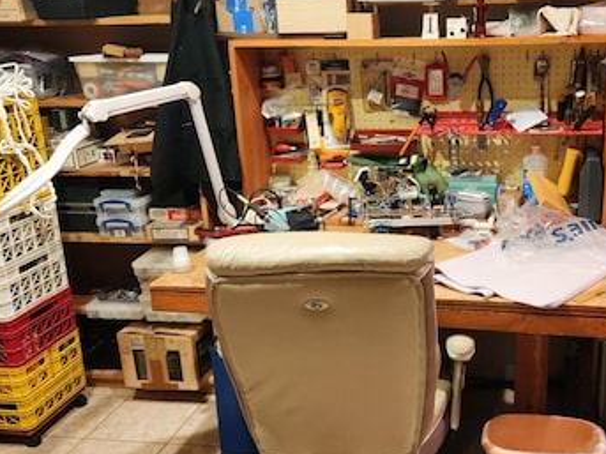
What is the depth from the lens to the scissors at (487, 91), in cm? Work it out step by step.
Edge pixels: (483, 52), (483, 129)
Real span parallel to the image plane ≈ 28.1 cm
Apparent span = 129 - 52 = 77 px
Focal length ≈ 790 px
Distance from the camera = focal length * real span / apparent span = 790 * 28.1 / 77 = 288.3 cm
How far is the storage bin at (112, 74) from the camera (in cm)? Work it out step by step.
Edge pixels: (76, 75), (166, 66)
Real span parallel to the image plane ≈ 35.8 cm
Apparent span = sqrt((166 - 76)^2 + (75 - 66)^2) = 90 px
Distance from the camera = focal length * real span / apparent span = 790 * 35.8 / 90 = 314.2 cm
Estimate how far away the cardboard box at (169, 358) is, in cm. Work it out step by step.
Edge pixels: (118, 358), (209, 358)
Real span parallel to the image plane ≈ 36.1 cm
Apparent span = 209 - 118 = 91 px
Distance from the camera = focal length * real span / apparent span = 790 * 36.1 / 91 = 313.4 cm
